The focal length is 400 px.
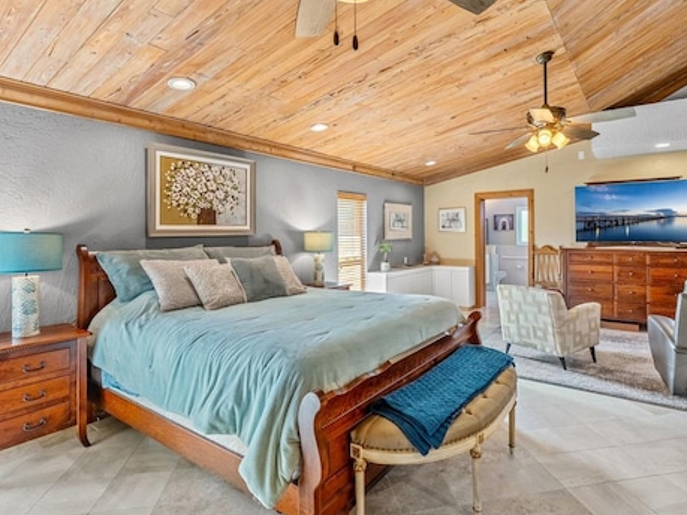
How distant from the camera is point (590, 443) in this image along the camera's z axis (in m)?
2.60

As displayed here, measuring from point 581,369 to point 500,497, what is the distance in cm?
241

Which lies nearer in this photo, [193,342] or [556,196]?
[193,342]

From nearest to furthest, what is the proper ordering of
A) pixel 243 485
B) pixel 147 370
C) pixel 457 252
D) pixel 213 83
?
pixel 243 485 < pixel 147 370 < pixel 213 83 < pixel 457 252

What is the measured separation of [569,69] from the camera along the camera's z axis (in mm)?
3629

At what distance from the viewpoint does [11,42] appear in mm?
2420

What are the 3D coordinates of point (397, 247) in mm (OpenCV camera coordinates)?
(989, -191, 7095)

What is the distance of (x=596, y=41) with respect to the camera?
317 centimetres

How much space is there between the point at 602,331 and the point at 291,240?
4499mm

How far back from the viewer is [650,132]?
479cm

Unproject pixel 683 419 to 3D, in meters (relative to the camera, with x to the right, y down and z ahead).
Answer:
(2.52, 1.20, 2.85)

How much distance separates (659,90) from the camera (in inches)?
184

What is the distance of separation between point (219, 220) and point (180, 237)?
0.42 meters

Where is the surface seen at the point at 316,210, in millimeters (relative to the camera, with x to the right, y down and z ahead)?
(-341, -646, 5369)

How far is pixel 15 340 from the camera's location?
264 centimetres

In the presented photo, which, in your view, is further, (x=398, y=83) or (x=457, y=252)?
(x=457, y=252)

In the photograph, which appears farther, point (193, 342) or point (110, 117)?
point (110, 117)

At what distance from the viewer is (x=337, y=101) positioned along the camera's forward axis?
375cm

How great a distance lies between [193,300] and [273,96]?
1.84m

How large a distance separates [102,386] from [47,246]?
1.05m

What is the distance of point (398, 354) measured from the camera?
94.1 inches

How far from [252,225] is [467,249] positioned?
170 inches

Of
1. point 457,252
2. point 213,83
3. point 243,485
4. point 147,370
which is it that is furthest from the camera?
point 457,252
